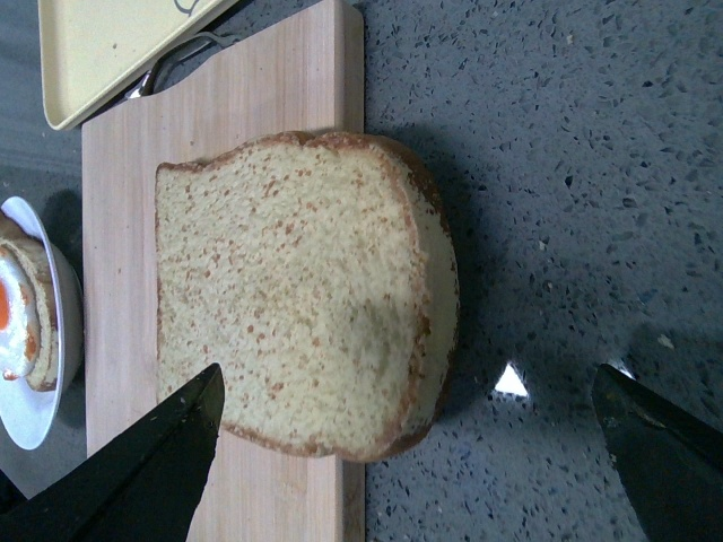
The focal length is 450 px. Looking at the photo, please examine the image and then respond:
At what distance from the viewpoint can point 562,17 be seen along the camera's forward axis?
0.12 metres

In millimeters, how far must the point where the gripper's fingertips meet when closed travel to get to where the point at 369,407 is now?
30

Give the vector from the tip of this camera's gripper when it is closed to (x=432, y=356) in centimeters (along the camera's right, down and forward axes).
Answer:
(1.1, -0.2, 1.8)

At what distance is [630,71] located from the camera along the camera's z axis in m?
0.11

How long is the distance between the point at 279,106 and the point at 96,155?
0.595 ft

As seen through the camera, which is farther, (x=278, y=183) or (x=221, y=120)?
(x=221, y=120)

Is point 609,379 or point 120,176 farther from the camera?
point 120,176

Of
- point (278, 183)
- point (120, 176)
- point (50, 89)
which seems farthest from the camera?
point (50, 89)

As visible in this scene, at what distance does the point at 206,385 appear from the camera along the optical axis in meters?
0.09

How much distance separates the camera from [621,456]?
9.1cm

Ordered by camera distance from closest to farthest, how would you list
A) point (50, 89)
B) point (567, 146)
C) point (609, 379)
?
point (609, 379) < point (567, 146) < point (50, 89)

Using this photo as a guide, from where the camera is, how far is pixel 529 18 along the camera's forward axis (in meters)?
0.13

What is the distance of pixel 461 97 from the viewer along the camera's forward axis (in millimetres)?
141

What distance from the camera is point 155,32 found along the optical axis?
25.9 centimetres

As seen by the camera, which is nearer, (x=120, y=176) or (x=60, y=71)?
(x=120, y=176)

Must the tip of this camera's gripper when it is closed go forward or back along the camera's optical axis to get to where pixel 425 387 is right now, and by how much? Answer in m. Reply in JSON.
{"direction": "forward", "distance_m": 0.019}

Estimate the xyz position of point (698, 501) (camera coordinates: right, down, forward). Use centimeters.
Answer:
(5.5, 3.7, 7.3)

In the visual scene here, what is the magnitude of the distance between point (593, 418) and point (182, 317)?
6.12 inches

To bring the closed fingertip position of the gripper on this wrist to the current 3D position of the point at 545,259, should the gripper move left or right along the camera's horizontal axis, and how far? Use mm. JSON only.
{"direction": "right", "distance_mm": 43}

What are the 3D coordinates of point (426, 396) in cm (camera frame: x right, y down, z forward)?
(1.7, 3.2, 12.0)

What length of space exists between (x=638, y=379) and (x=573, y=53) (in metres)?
0.09

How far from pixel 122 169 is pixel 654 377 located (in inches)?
10.94

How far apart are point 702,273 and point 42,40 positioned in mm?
464

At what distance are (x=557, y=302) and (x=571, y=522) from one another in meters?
0.06

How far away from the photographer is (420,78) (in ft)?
0.49

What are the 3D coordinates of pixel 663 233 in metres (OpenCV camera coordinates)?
(0.073, -0.010, 0.108)

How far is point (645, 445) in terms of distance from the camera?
8.4 cm
